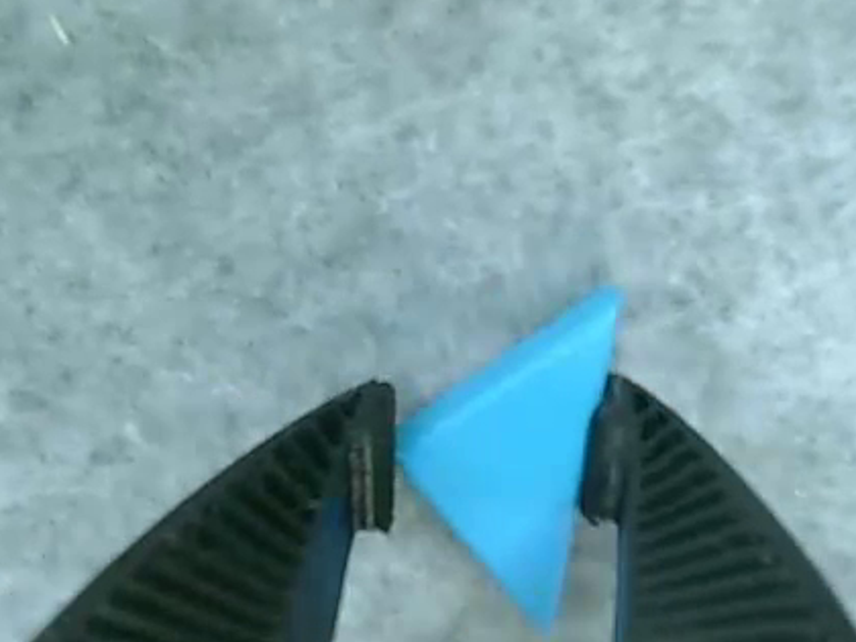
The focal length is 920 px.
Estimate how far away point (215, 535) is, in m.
0.09
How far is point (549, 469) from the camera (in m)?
0.11
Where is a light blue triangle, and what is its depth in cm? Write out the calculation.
Position in the image: (492, 451)
Opposite edges: (405, 422), (583, 459)
Apparent size = sqrt((583 - 405)^2 + (459 - 422)^2) = 182 px
True size ≈ 2.2 cm
Distance = focal length * true size / apparent size = 920 * 2.2 / 182 = 11.1 cm
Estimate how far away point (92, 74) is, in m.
0.11
